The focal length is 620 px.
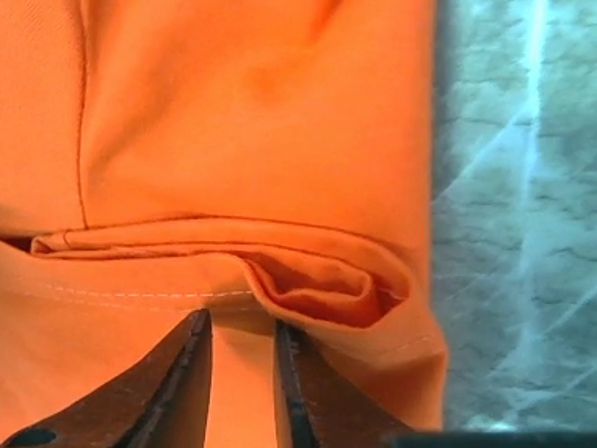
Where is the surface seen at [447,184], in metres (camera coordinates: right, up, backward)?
(0.028, 0.008, -0.121)

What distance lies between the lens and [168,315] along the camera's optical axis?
0.505 ft

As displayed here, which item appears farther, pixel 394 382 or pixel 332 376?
pixel 394 382

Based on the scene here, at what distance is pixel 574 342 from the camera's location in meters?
0.122

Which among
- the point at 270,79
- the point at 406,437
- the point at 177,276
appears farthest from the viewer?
the point at 177,276

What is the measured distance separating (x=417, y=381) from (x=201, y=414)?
5.0 cm

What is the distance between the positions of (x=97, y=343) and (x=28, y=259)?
30 millimetres

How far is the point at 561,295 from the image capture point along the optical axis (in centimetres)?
11.9

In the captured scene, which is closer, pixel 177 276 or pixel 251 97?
pixel 251 97

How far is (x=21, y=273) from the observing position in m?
0.169

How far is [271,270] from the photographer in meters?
0.136

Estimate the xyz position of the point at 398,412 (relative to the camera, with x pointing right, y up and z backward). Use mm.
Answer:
(22, -43, -139)

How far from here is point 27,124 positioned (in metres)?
0.144

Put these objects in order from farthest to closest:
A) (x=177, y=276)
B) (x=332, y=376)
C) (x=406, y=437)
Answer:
1. (x=177, y=276)
2. (x=332, y=376)
3. (x=406, y=437)

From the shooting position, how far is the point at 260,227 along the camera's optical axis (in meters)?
0.135

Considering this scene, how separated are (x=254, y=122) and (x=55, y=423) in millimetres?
68

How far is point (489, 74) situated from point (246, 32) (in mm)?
45

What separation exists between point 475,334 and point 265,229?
5.0 cm

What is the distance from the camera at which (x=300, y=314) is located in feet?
0.438

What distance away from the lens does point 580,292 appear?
118 mm

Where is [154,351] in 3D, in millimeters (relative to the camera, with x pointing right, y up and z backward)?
(-27, -24, -112)

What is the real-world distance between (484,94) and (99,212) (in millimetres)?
93

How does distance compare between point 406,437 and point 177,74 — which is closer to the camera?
point 406,437
